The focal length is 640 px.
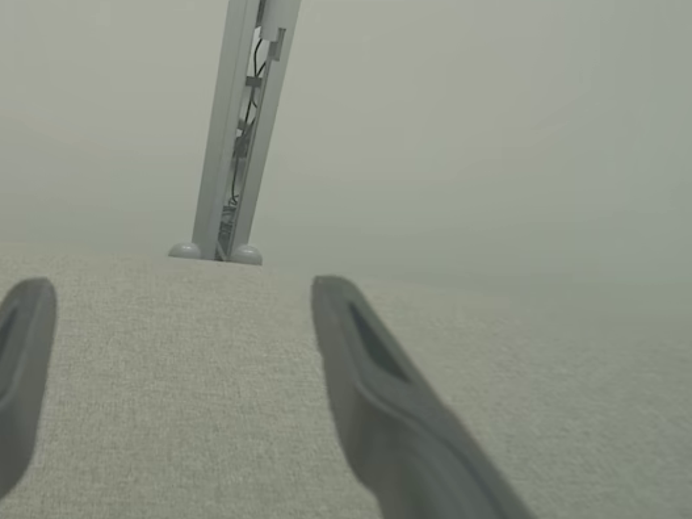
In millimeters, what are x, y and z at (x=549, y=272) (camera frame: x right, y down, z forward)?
(257, 17, 912)

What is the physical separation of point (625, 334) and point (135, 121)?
0.508 m

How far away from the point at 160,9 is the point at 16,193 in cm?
26.8

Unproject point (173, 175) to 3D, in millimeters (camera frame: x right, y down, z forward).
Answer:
(-198, -99, 728)

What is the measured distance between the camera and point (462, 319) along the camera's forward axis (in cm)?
46.9

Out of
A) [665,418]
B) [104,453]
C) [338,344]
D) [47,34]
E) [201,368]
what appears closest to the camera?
[338,344]

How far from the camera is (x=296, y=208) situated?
0.796 meters

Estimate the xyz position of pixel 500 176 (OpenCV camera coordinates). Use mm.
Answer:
(182, -101, 837)

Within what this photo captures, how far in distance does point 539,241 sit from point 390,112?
0.266 m

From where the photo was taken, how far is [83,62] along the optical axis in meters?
0.647

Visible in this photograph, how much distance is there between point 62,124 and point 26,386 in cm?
67.2

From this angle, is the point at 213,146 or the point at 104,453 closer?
the point at 104,453

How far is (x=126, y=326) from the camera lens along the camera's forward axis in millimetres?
349

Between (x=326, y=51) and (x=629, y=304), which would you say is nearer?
(x=326, y=51)

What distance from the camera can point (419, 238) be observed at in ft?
2.791

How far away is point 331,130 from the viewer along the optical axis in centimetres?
76.3

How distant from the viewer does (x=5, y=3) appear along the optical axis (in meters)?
0.601

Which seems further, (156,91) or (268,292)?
(156,91)

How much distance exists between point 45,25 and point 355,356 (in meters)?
0.670

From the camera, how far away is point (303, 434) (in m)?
0.304

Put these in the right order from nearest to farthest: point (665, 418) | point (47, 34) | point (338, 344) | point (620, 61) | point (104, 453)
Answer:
point (338, 344), point (104, 453), point (665, 418), point (47, 34), point (620, 61)

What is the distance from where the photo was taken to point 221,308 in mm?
398

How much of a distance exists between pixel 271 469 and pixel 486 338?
0.211 m
